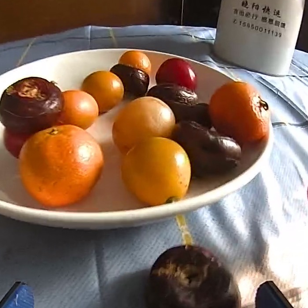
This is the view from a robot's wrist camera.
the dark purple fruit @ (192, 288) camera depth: 104 millimeters
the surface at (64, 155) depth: 130 millimeters
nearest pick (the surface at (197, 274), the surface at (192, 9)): the surface at (197, 274)
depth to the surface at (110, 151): 192 millimeters
